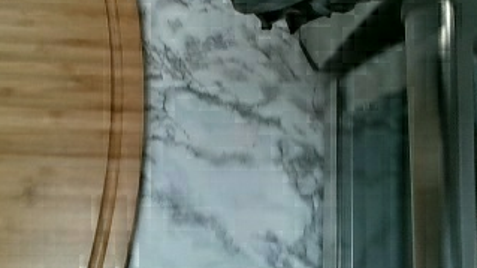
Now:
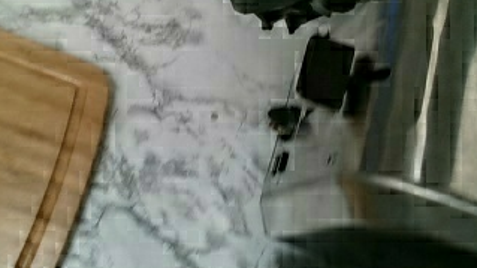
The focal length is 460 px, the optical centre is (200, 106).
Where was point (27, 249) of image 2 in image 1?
[113, 139]
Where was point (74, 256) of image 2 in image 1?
[153, 138]
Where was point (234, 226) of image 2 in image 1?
[282, 76]
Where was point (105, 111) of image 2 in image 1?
[137, 7]
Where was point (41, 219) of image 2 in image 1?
[115, 111]
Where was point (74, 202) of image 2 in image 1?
[139, 92]
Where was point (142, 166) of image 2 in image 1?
[185, 49]
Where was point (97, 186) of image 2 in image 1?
[152, 76]
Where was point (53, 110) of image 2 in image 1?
[91, 18]
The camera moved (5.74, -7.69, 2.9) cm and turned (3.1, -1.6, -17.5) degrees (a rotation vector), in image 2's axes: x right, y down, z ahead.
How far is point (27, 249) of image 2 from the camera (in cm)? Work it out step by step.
Same point in image 1: (113, 139)
Lens distortion: small
Corrected for the turn = (113, 139) rotated by (-3.1, 1.6, 17.5) degrees = (116, 138)
Shift in y = 138 − 249 = -111 px
Pixels from centre = 138 − 106 = 32 px
Depth = (focal length × move down − pixels from centre × move ahead) / shift = (460 × (-7.69) − 32 × 2.9) / (-111) = (-3537.4 − 92.8) / (-111) = -3630.2 / (-111) = 32.7 cm
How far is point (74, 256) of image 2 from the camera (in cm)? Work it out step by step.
Same point in image 1: (153, 138)
Lens distortion: small
Corrected for the turn = (153, 138) rotated by (-3.1, 1.6, 17.5) degrees = (154, 149)
Shift in y = 149 − 256 = -107 px
Pixels from centre = 149 − 106 = 43 px
Depth = (focal length × move down − pixels from centre × move ahead) / shift = (460 × (-7.69) − 43 × 2.9) / (-107) = (-3537.4 − 124.7) / (-107) = -3662.1 / (-107) = 34.2 cm
